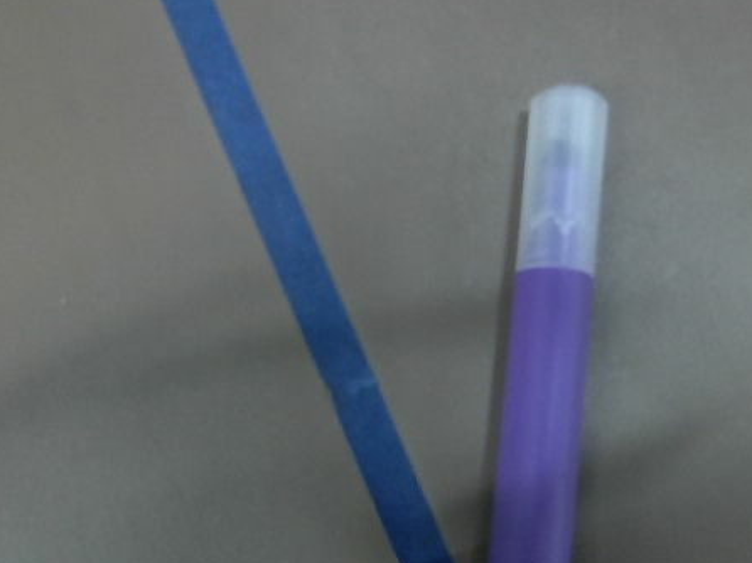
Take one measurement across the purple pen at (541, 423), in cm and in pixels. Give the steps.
Physical size: about 1.5 cm
Endpoints: (502, 420), (581, 427)
Size in the image = sqrt((581 - 502)^2 + (427 - 420)^2) = 79 px
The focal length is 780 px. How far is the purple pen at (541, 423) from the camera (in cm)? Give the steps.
Depth = focal length * physical size / size in the image = 780 * 1.5 / 79 = 14.8 cm
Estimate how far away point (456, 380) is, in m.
0.158
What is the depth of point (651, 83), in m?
0.163
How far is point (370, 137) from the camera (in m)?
0.162
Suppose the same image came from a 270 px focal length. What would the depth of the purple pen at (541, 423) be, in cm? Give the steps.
Depth = focal length * physical size / size in the image = 270 * 1.5 / 79 = 5.1 cm
